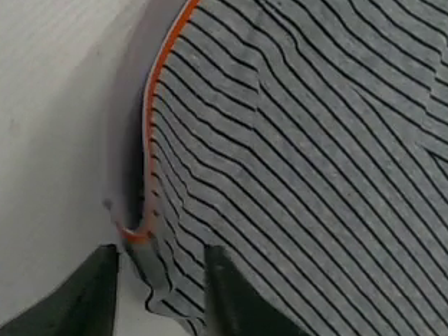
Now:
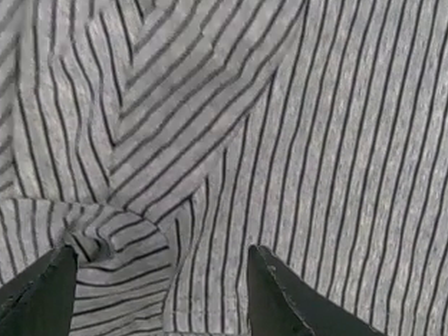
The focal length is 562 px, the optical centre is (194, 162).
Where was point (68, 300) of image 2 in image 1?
on the gripper
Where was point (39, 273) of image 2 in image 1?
on the gripper
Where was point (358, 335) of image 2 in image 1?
on the gripper
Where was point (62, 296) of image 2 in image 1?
on the gripper
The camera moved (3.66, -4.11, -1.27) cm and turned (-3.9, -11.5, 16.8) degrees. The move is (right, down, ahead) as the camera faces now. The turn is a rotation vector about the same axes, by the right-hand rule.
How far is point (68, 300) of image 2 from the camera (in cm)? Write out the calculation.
In image 1: it moves with the camera, so can't triangulate
Depth by eye ~ 13.4 cm
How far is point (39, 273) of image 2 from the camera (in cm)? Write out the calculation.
In image 1: it moves with the camera, so can't triangulate
Depth by eye ~ 11.9 cm
